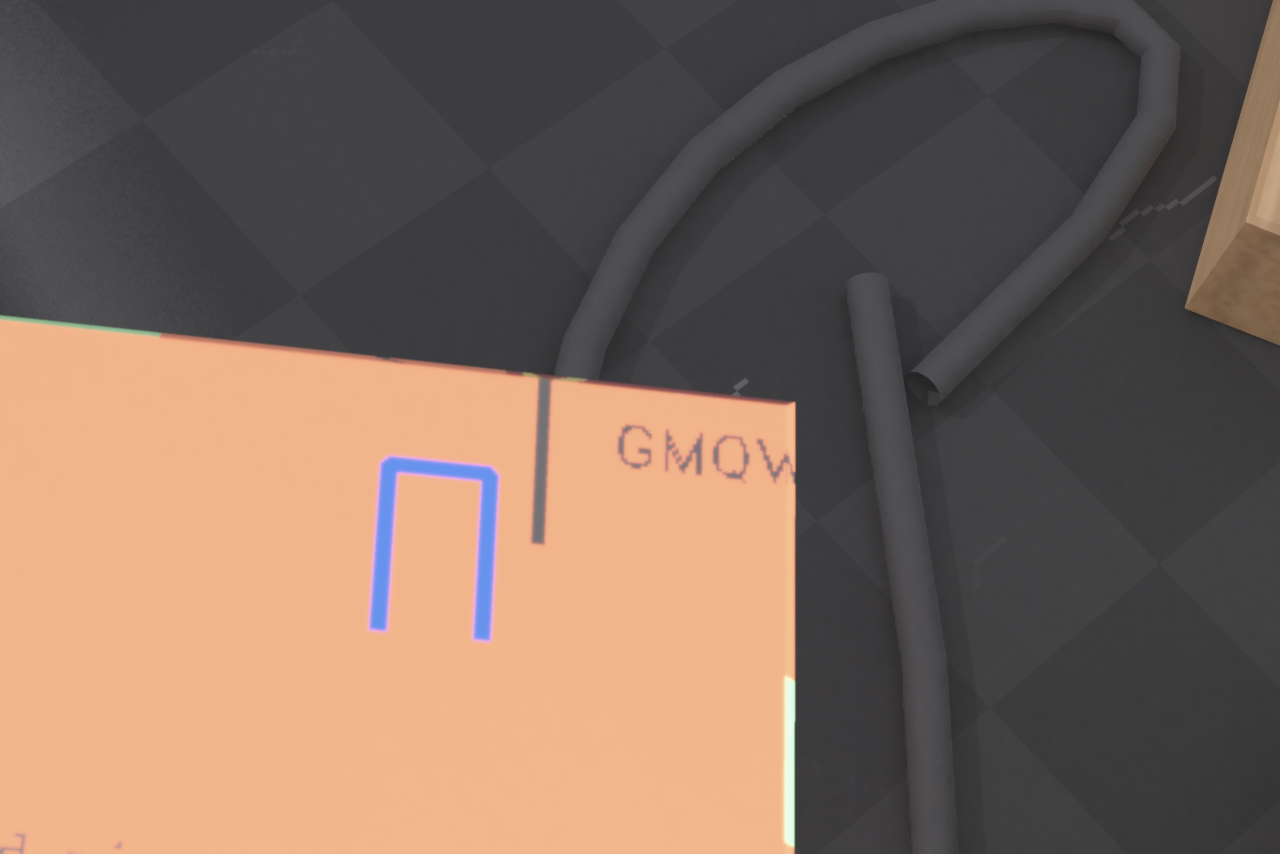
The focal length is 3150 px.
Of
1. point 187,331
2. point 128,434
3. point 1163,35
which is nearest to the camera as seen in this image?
point 128,434

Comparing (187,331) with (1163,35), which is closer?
(187,331)

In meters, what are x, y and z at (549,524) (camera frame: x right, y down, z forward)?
(-0.006, 0.007, 0.216)

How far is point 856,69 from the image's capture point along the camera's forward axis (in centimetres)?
45.7

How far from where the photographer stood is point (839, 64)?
1.492 ft

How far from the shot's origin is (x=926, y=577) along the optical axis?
42.0cm

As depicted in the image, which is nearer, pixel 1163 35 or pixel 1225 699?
pixel 1225 699

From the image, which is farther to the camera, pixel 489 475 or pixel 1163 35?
pixel 1163 35

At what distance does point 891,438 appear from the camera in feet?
1.405

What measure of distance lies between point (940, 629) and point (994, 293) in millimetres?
53

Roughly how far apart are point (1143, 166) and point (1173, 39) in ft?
0.078

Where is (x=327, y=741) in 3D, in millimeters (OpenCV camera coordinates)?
(-20, 21, 206)

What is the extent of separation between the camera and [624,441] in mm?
220

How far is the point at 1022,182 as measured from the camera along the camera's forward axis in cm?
45.8

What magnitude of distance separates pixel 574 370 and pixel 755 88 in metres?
0.056

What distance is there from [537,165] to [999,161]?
0.225 feet

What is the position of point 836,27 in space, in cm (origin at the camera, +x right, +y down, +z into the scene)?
(2.9, -5.9, 46.4)

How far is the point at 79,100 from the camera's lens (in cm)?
43.5

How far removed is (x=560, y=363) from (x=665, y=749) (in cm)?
21.8

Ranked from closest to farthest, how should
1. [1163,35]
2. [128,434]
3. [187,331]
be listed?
[128,434]
[187,331]
[1163,35]

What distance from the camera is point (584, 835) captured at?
0.206m

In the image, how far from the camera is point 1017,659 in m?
0.424

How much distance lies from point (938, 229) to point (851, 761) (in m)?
0.084
